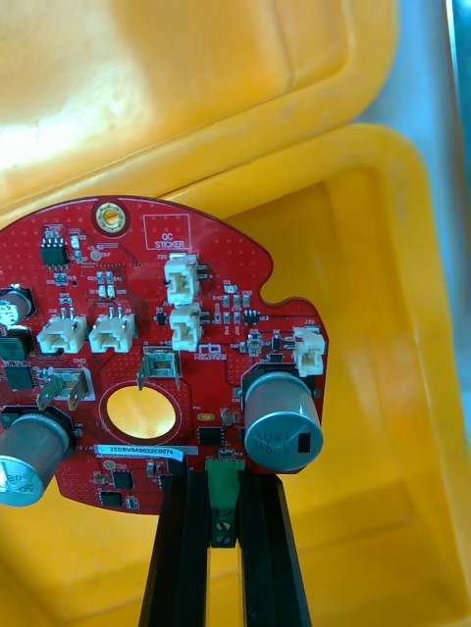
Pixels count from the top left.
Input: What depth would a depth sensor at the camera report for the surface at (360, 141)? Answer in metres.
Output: 0.129m
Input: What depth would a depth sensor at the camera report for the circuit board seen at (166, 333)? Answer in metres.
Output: 0.090m
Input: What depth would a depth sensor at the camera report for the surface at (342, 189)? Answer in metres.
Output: 0.172m
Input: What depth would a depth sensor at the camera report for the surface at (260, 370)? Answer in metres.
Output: 0.093m
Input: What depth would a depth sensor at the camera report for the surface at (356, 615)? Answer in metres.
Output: 0.274m
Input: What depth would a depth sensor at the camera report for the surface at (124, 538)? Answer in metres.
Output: 0.282m
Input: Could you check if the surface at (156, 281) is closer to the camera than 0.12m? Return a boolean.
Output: true
